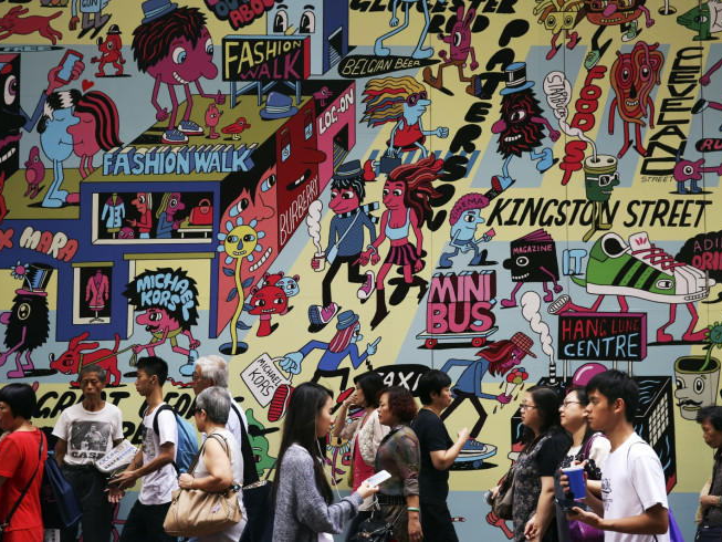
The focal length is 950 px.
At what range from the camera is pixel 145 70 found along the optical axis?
975 cm

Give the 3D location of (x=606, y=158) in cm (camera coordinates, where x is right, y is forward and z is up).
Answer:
(245, 950, 112)

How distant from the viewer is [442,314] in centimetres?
939

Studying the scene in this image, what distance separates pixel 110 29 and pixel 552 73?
14.9ft

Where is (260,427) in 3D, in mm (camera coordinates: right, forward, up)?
(-990, 9380, -1539)

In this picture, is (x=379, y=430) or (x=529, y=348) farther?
(x=529, y=348)

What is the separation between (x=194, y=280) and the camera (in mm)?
9532

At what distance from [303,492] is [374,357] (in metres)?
4.60

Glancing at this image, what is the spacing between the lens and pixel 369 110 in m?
9.62

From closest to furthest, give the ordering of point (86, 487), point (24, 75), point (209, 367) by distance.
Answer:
1. point (209, 367)
2. point (86, 487)
3. point (24, 75)

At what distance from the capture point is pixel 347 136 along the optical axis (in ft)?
31.6

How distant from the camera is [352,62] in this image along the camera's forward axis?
31.8 feet

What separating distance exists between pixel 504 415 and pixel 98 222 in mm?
4478

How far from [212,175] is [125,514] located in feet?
11.3

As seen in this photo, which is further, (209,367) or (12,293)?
(12,293)

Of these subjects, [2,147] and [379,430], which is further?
[2,147]

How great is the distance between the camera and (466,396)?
932 cm

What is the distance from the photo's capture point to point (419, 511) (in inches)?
242

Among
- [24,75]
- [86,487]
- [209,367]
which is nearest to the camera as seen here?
[209,367]

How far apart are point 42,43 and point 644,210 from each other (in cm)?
633

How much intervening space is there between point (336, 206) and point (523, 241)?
1.89 meters

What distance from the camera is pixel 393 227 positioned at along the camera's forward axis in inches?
375

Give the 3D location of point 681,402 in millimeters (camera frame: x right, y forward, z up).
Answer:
(3101, 9203, -1267)
